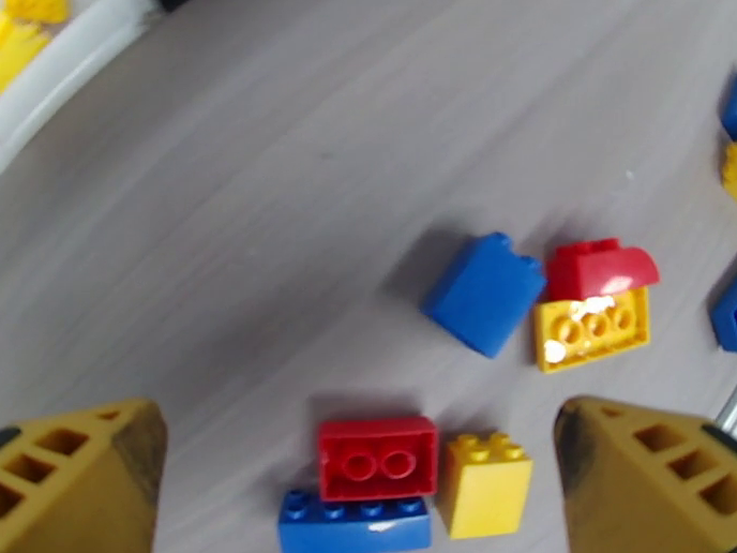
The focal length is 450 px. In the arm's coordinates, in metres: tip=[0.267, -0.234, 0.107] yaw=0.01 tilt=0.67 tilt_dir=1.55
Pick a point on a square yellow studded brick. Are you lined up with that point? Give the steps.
Square yellow studded brick: pixel (483, 483)
Where the gripper would land if it went straight down: (350, 368)
Gap right in the picture ≈ 0.054 m
Gap up in the picture ≈ -0.049 m
Picture right, in the arm's axes = (cos(yaw), sin(yaw)) = (cos(0.01), sin(0.01)) = (1.000, 0.010)
Picture up, in the arm's axes = (-sin(yaw), cos(yaw)) = (-0.010, 1.000)
Move = gap right · picture right + gap up · picture up = 0.054 · (1.000, 0.010) + (-0.049) · (-0.010, 1.000) = (0.054, -0.048) m
Goal = tip + move = (0.267, -0.234) + (0.054, -0.048) = (0.321, -0.282) m
Distance to move = √(0.054² + (-0.048)²) = 0.072 m
Lined up (within 0.02 m)? 0.072 ≥ 0.02, so no
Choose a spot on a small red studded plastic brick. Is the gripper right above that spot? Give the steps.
Small red studded plastic brick: pixel (378, 458)
Where the gripper would land if it went straight down: (350, 368)
Gap right in the picture ≈ 0.011 m
Gap up in the picture ≈ -0.037 m
Picture right, in the arm's axes = (cos(yaw), sin(yaw)) = (cos(0.01), sin(0.01)) = (1.000, 0.010)
Picture up, in the arm's axes = (-sin(yaw), cos(yaw)) = (-0.010, 1.000)
Move = gap right · picture right + gap up · picture up = 0.011 · (1.000, 0.010) + (-0.037) · (-0.010, 1.000) = (0.011, -0.037) m
Goal = tip + move = (0.267, -0.234) + (0.011, -0.037) = (0.278, -0.271) m
Distance to move = √(0.011² + (-0.037)²) = 0.039 m
Lined up (within 0.02 m)? 0.039 ≥ 0.02, so no
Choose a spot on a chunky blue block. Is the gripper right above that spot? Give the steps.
Chunky blue block: pixel (485, 292)
Where the gripper would land if it went straight down: (350, 368)
Gap right in the picture ≈ 0.050 m
Gap up in the picture ≈ 0.032 m
Picture right, in the arm's axes = (cos(yaw), sin(yaw)) = (cos(0.01), sin(0.01)) = (1.000, 0.010)
Picture up, in the arm's axes = (-sin(yaw), cos(yaw)) = (-0.010, 1.000)
Move = gap right · picture right + gap up · picture up = 0.050 · (1.000, 0.010) + 0.032 · (-0.010, 1.000) = (0.050, 0.033) m
Goal = tip + move = (0.267, -0.234) + (0.050, 0.033) = (0.317, -0.201) m
Distance to move = √(0.050² + 0.033²) = 0.060 m
Lined up (within 0.02 m)? 0.060 ≥ 0.02, so no
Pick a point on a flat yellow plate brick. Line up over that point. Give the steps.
Flat yellow plate brick: pixel (590, 328)
Where the gripper would land if it went straight down: (350, 368)
Gap right in the picture ≈ 0.115 m
Gap up in the picture ≈ 0.013 m
Picture right, in the arm's axes = (cos(yaw), sin(yaw)) = (cos(0.01), sin(0.01)) = (1.000, 0.010)
Picture up, in the arm's axes = (-sin(yaw), cos(yaw)) = (-0.010, 1.000)
Move = gap right · picture right + gap up · picture up = 0.115 · (1.000, 0.010) + 0.013 · (-0.010, 1.000) = (0.115, 0.014) m
Goal = tip + move = (0.267, -0.234) + (0.115, 0.014) = (0.382, -0.220) m
Distance to move = √(0.115² + 0.014²) = 0.116 m
Lined up before moving (within 0.02 m)? 0.116 ≥ 0.02, so no
